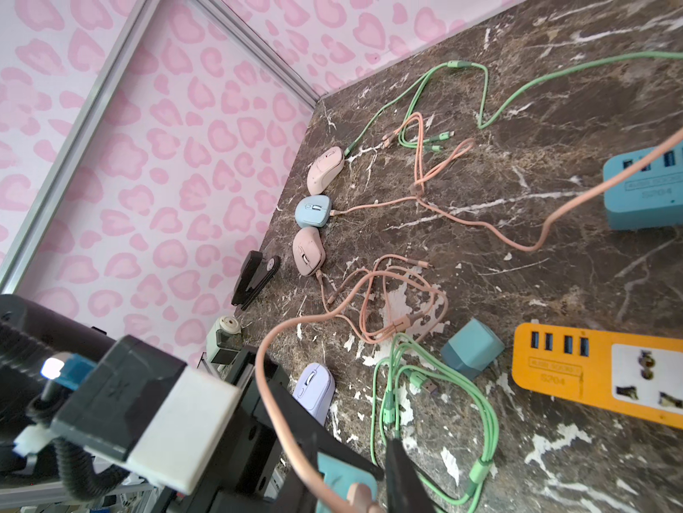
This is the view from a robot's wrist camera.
Estimate the extra distance from the camera to the point at x=181, y=290 compared with the point at x=156, y=435.
Answer:
63.6 centimetres.
Along the viewing direction, how far away is the point at x=361, y=403?
Answer:
36.5 centimetres.
The point at x=170, y=385 vs the point at x=50, y=179, which is nearer the lens?
Answer:
The point at x=170, y=385.
Please give distance of the point at x=514, y=388 from the point at x=50, y=179.
Answer:
77.5 centimetres.
Of the two, the point at x=514, y=388 and the point at x=462, y=141, which one is farther back?
Answer:
The point at x=462, y=141.
How far off is the point at x=170, y=385 from the point at x=361, y=403?
Answer:
31.1 centimetres.
